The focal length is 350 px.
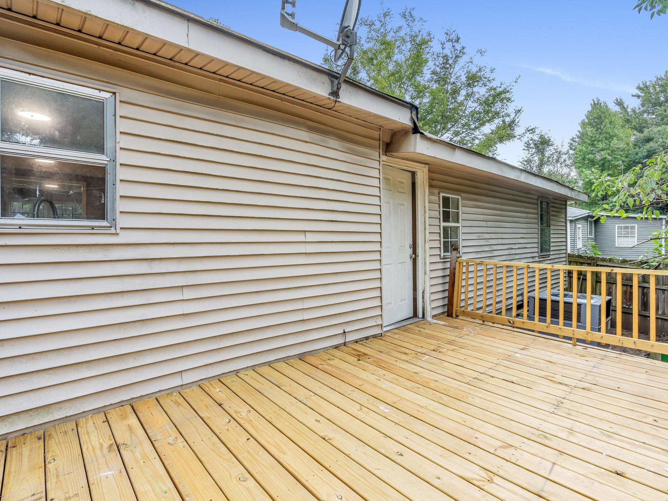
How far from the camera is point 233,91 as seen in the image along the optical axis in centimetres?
285

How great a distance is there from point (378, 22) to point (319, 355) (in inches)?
651

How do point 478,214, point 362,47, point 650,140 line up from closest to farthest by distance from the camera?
1. point 478,214
2. point 362,47
3. point 650,140

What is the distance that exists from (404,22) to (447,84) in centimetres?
328

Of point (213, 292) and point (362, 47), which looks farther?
point (362, 47)

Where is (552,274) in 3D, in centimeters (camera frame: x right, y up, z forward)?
(562, -62, 879)

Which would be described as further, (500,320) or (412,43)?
(412,43)

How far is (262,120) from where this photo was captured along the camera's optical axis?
9.91 ft

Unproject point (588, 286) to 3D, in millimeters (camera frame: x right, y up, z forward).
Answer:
(2772, -392, 3712)

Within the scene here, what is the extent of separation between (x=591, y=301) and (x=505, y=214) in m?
2.41

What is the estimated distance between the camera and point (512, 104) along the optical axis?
15.9 metres

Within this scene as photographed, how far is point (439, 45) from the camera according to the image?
1589 centimetres

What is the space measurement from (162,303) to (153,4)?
6.12 ft

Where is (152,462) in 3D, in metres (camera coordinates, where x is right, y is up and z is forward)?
(-0.90, -1.06, 1.78)

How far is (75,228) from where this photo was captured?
2204 millimetres

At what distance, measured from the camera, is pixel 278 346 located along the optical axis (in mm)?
3185

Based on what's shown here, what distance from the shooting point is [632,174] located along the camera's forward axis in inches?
177

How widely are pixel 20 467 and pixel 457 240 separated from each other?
508cm

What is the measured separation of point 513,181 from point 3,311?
6260mm

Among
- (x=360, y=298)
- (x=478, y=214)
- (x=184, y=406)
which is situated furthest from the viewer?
(x=478, y=214)

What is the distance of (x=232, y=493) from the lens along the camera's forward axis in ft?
5.11

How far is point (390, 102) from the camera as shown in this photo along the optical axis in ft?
11.4

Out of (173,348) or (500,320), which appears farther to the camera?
(500,320)
